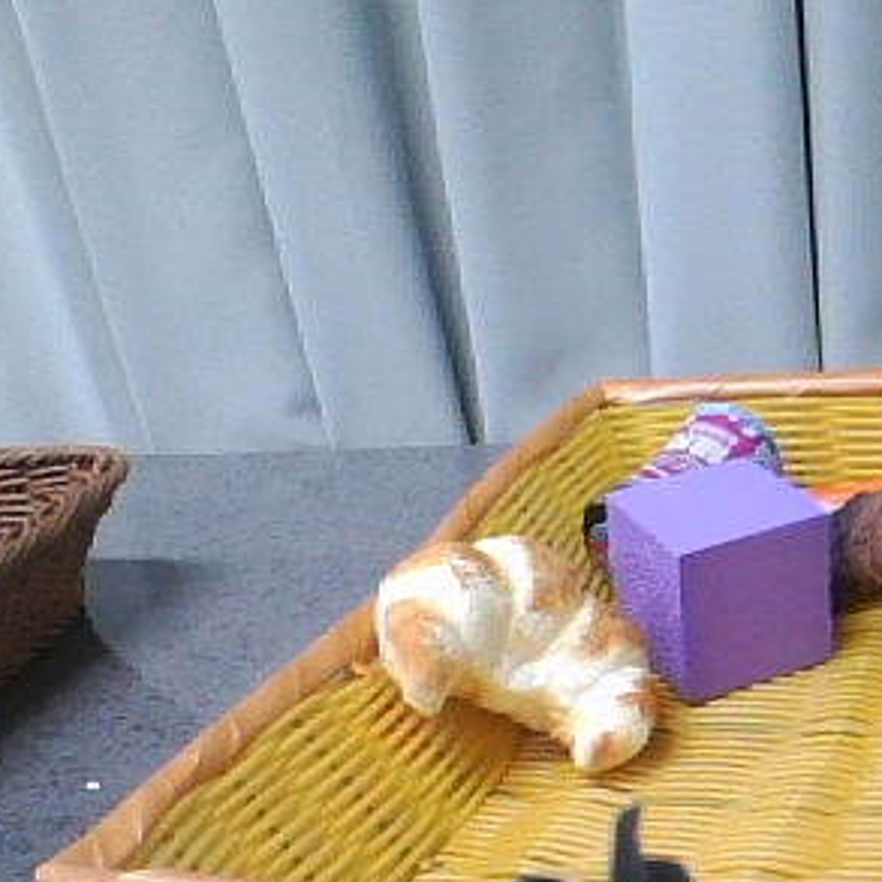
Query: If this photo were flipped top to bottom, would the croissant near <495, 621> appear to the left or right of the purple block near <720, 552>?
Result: left
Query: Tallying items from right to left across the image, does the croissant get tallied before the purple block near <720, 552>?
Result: no
